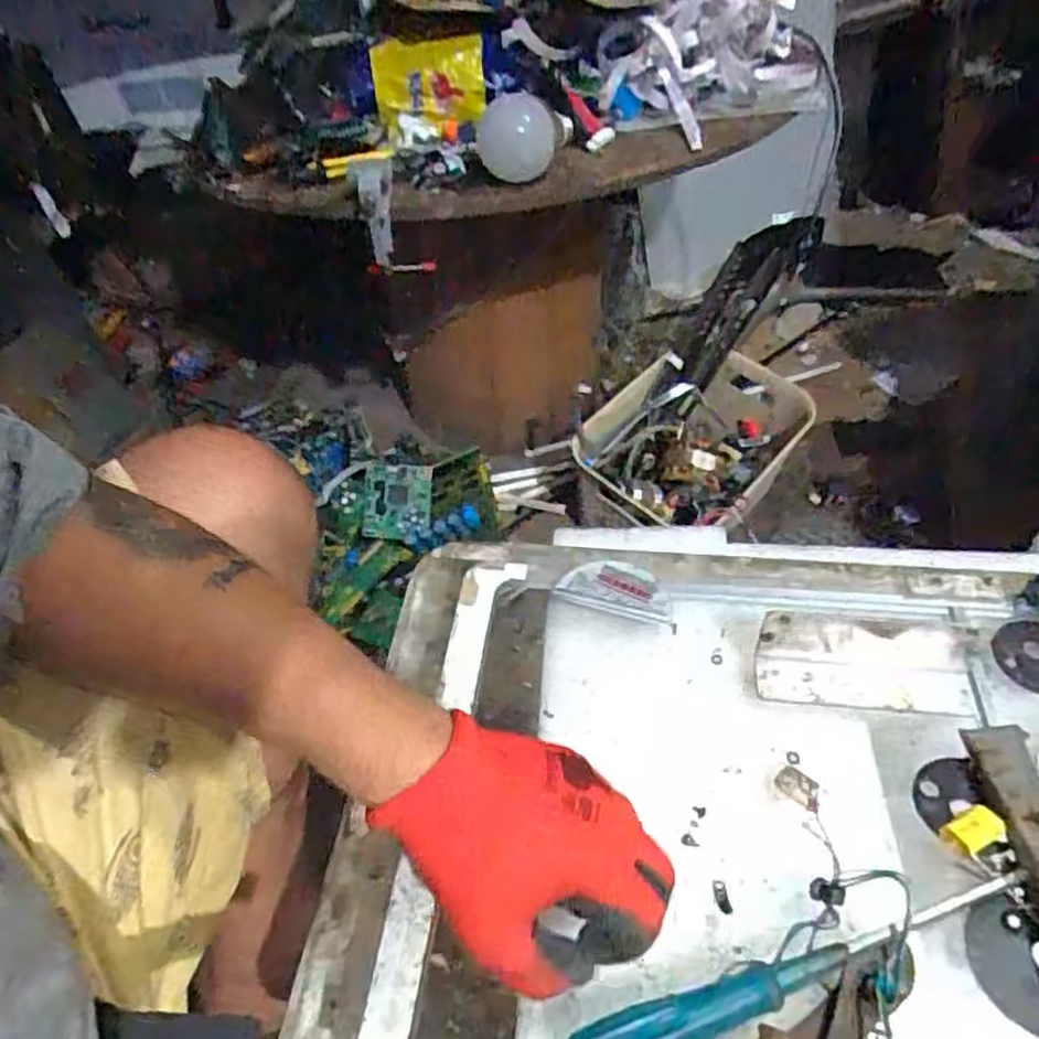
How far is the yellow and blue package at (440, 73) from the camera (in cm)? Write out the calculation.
Edges: (368, 55), (498, 55)
Actual span ≈ 11.8 cm
Span in pixels = 498 - 368 = 130 px
Focal length ≈ 780 px
Distance from the camera = focal length · actual span / span in pixels = 780 · 11.8 / 130 = 70.8 cm
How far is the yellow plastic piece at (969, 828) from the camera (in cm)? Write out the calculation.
Edges: (944, 841), (998, 816)
Actual span ≈ 3.3 cm
Span in pixels = √((998 - 944)² + (841 - 816)²) = 60 px
Distance from the camera = focal length · actual span / span in pixels = 780 · 3.3 / 60 = 42.9 cm
